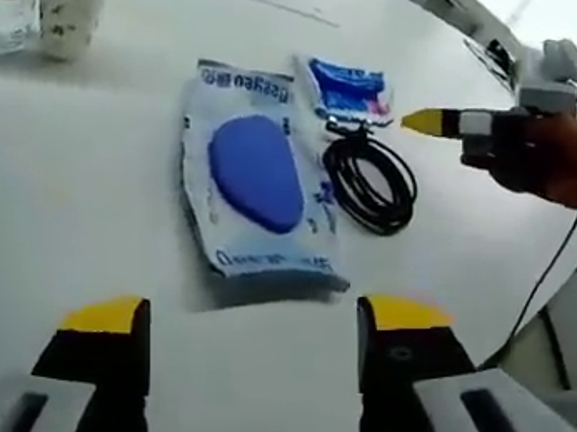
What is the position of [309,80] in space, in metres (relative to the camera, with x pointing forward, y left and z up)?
(0.368, -0.025, 0.147)

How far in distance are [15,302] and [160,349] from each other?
0.282ft

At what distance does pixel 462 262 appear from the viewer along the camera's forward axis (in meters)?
0.364

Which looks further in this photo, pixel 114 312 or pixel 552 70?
pixel 552 70

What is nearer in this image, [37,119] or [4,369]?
[4,369]

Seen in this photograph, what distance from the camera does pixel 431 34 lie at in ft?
3.155

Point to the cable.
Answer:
(371, 180)

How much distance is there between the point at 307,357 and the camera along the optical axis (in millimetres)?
223

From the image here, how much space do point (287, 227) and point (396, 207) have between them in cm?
13.3

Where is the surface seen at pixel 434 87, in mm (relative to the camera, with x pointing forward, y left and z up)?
(636, -302, 245)

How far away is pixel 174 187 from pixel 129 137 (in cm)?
5.3

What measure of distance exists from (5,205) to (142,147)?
11.1 centimetres

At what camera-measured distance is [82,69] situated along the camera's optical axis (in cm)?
24.4

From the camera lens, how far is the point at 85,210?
195mm

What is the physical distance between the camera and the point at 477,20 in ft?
7.077

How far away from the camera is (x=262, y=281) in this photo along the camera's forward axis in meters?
0.236

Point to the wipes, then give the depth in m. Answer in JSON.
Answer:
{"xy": [252, 175], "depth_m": 0.266}

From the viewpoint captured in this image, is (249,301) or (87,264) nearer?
(87,264)

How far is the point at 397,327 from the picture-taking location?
3.77 inches
